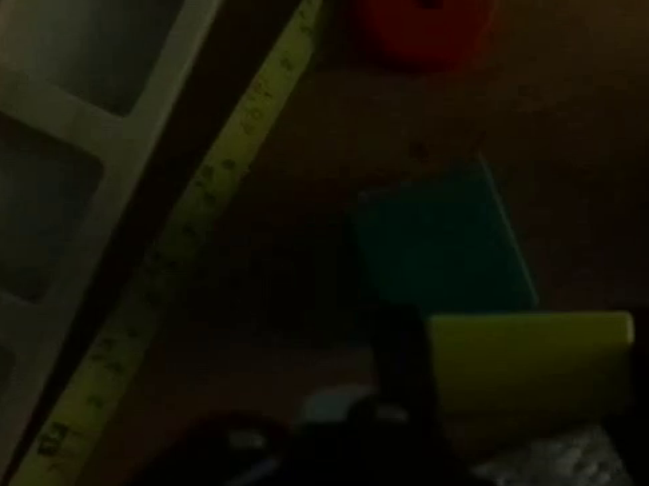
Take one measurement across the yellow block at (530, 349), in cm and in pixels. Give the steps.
Actual size ~ 1.6 cm
Opposite edges: (530, 312), (532, 413)
Apparent size = sqrt((532 - 530)**2 + (413 - 312)**2) = 101 px
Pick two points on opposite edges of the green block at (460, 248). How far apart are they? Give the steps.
Actual size ~ 3.1 cm
Opposite edges: (367, 277), (512, 232)
Apparent size = sqrt((512 - 367)**2 + (277 - 232)**2) = 152 px
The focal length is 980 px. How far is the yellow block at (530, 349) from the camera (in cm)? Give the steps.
Distance = focal length * actual size / apparent size = 980 * 1.6 / 101 = 15.5 cm
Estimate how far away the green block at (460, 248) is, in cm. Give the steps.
Distance = focal length * actual size / apparent size = 980 * 3.1 / 152 = 20.0 cm
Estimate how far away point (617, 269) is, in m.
0.267
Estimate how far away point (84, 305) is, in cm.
25.1
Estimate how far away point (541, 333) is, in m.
0.153
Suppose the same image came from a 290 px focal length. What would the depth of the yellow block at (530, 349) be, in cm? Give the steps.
Distance = focal length * actual size / apparent size = 290 * 1.6 / 101 = 4.6 cm
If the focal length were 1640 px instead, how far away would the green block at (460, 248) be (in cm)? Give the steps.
Distance = focal length * actual size / apparent size = 1640 * 3.1 / 152 = 33.4 cm
